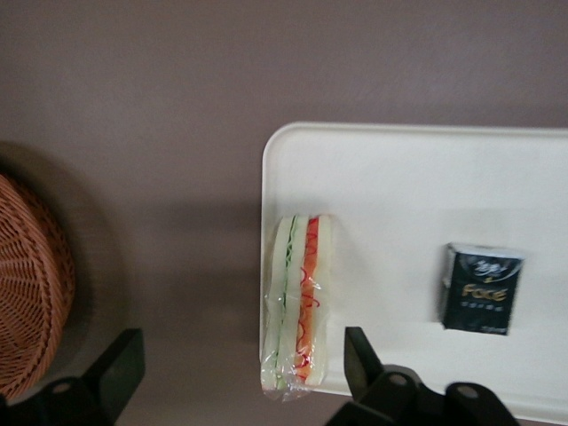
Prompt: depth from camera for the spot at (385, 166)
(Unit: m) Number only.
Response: 0.30

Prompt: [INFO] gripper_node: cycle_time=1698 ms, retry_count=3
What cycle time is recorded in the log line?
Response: The recorded cycle time is 1698 ms.

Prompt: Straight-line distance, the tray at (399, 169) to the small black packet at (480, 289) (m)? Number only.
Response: 0.12

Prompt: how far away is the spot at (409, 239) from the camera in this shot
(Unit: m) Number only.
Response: 0.31

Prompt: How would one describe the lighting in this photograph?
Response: The lighting is rather dim, with soft shadows beside the objects.

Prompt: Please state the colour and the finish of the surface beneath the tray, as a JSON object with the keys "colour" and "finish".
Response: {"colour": "greyish-brown", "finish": "plain and smooth"}

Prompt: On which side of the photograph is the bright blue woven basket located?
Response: Left side, but it is reddish-brown.

